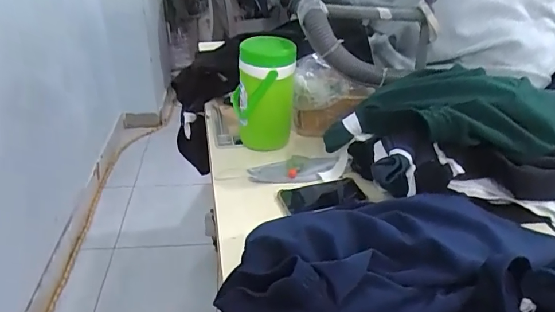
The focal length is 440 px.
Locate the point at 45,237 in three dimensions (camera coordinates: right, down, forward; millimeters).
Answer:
(-755, 264, 1432)

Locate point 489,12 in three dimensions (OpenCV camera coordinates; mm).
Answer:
(551, -372, 1140)

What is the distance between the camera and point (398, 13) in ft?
3.27

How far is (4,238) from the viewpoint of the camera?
1440 millimetres

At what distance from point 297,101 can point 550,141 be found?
48.3cm

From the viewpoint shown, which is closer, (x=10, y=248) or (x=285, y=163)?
(x=285, y=163)

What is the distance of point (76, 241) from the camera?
5.450ft

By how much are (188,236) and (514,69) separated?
123.5 centimetres

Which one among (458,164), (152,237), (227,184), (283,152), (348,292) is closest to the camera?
(348,292)

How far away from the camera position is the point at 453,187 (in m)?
0.72

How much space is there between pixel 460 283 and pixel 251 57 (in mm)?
515

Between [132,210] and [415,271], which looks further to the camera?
[132,210]

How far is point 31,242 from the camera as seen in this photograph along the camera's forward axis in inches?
56.70

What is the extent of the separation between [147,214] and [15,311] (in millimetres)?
602

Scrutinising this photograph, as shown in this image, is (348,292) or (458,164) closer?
(348,292)

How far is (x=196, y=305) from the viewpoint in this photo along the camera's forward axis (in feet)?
5.03

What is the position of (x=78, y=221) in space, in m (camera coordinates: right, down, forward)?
(-0.773, 0.253, 1.711)

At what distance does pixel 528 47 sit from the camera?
1.06m

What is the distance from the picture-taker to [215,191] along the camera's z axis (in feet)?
2.57

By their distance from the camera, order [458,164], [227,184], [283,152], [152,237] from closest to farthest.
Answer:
1. [458,164]
2. [227,184]
3. [283,152]
4. [152,237]

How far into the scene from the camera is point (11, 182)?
4.900ft

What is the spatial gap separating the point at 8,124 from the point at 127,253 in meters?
0.62

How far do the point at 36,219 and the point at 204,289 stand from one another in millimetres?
612
